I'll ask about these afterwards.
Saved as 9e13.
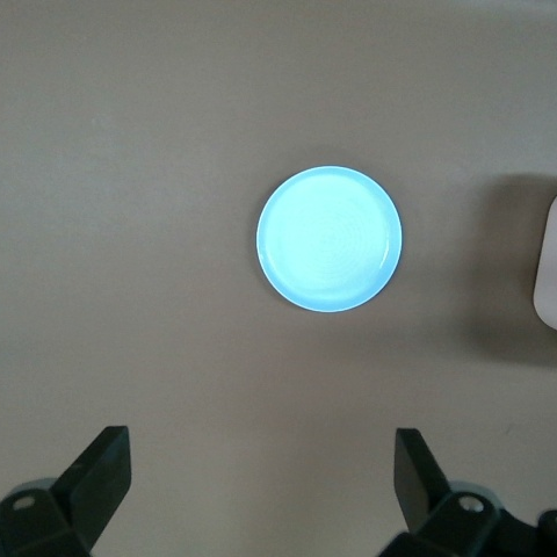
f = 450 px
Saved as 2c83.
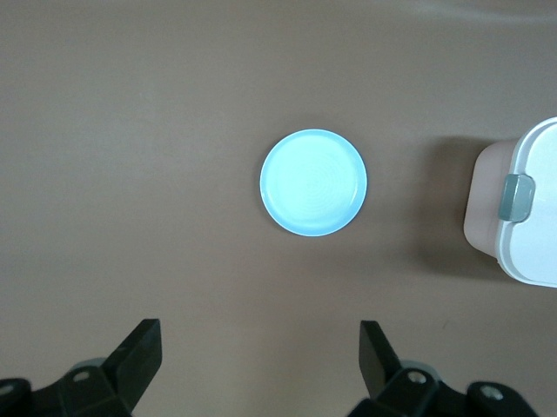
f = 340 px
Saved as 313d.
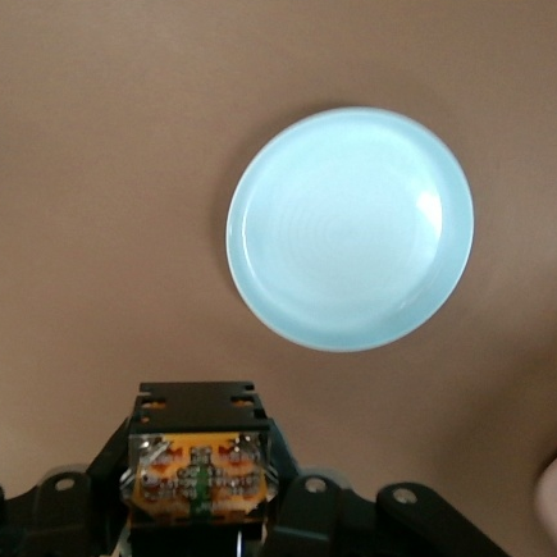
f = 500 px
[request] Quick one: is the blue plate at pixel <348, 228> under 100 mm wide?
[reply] No
